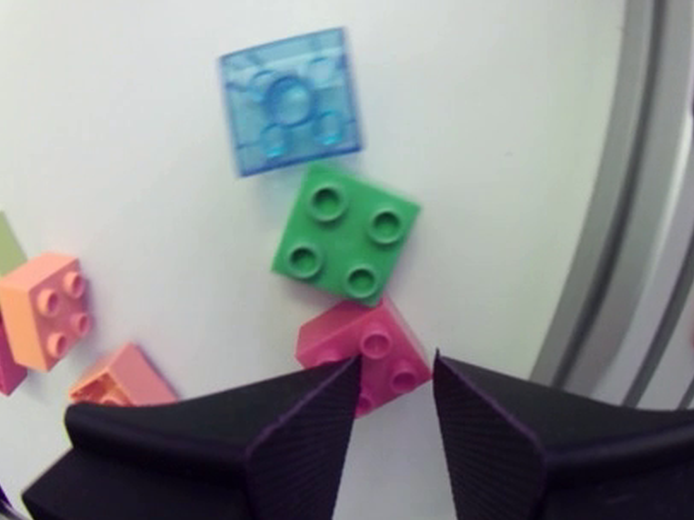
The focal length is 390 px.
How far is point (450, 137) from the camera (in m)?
0.11
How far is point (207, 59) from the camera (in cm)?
9.6
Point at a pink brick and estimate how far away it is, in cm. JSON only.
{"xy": [361, 348], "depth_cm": 10.5}
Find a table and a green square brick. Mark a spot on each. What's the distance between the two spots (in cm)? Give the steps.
Table: pixel (86, 88), depth ~ 9.1 cm
Green square brick: pixel (344, 235), depth ~ 10.0 cm
Difference in the image plane ~ 10.4 cm
Depth difference = 10.0 - 9.1 = 0.9 cm
Total distance = sqrt(difference in the image plane**2 + depth difference**2) = sqrt(10.4**2 + 0.9**2) = 10.4 cm
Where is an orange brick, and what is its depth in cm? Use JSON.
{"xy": [123, 378], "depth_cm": 10.4}
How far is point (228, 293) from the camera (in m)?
0.12
